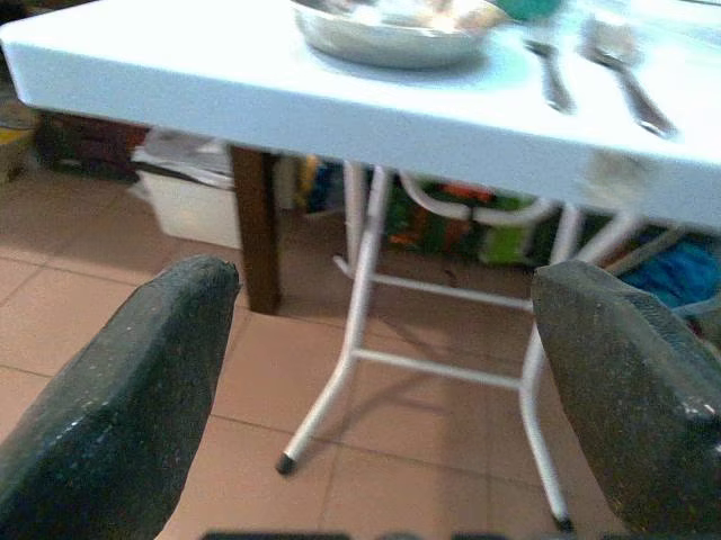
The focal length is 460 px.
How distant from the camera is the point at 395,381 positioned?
3.190 feet

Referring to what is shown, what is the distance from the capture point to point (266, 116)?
0.26 meters

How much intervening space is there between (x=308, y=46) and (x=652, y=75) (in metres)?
0.27

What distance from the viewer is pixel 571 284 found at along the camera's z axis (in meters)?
0.09

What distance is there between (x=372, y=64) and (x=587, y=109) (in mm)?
136

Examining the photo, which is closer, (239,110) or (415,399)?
(239,110)

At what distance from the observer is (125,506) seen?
60 mm

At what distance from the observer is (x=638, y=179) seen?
0.24m

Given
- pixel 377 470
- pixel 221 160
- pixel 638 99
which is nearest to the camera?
pixel 638 99

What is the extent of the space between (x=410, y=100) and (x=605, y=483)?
8.67 inches

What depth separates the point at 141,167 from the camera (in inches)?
43.38

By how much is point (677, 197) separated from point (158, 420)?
0.28 m

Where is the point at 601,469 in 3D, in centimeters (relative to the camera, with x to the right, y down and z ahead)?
(4.0, 3.4, 7.6)

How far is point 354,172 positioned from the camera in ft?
2.36

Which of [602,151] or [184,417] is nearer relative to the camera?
[184,417]

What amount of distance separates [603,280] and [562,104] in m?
0.23

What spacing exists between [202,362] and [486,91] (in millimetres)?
258

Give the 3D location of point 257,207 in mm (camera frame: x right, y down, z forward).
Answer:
(-204, -116, 886)

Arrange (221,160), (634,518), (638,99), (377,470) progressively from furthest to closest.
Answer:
(221,160) > (377,470) > (638,99) > (634,518)

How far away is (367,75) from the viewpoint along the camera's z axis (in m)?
0.28

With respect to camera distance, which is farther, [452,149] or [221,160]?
[221,160]

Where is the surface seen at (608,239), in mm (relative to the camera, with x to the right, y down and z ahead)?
(377, -43, 694)

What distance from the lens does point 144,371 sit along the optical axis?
61 millimetres
